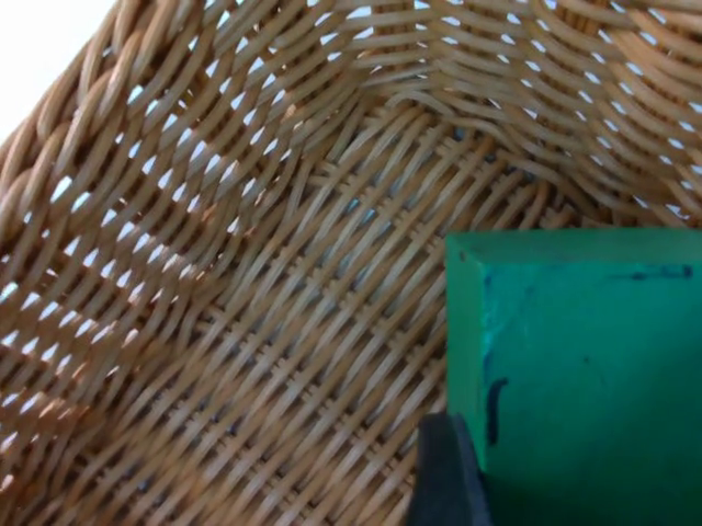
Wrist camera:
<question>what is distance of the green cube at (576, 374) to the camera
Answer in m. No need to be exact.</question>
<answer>Around 0.10 meters.</answer>
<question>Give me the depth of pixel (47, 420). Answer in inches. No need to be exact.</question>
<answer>Roughly 6 inches from the viewpoint.</answer>
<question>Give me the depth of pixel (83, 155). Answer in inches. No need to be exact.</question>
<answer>Depth: 5 inches.</answer>
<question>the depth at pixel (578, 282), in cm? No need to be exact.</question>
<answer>Around 10 centimeters.</answer>
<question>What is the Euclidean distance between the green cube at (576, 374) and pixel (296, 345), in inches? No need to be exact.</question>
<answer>Approximately 3 inches.</answer>
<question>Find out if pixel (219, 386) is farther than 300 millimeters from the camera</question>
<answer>No.</answer>
